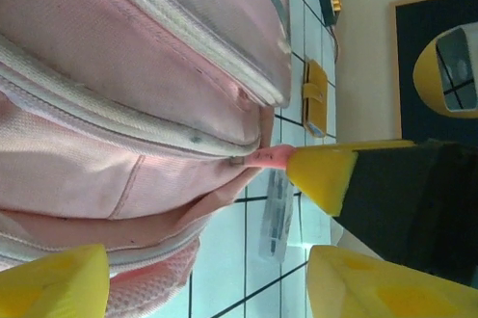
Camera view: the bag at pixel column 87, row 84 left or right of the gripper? Left.
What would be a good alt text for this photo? A gripper with yellow and black parts reaches toward the zipper of a pink bag on a tiled surface.
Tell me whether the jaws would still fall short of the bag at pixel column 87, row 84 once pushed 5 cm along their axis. No.
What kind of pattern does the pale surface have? It has a grid of dark lines that makes it look like white tiles.
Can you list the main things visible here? Pink backpack, gripper fingers, clear plastic item, yellow case
